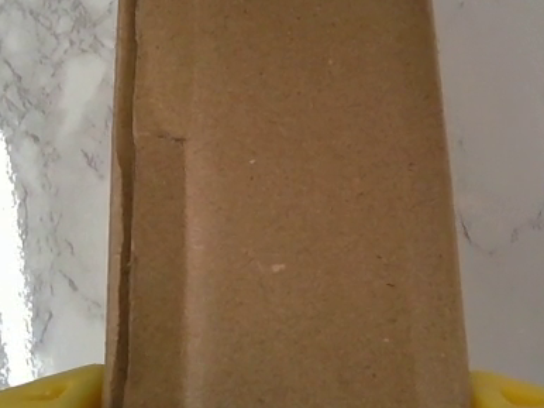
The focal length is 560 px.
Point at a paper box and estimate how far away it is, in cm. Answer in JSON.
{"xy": [282, 187], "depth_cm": 8.5}
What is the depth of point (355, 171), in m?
0.087
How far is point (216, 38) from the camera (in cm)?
9.2
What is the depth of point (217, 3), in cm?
9.4
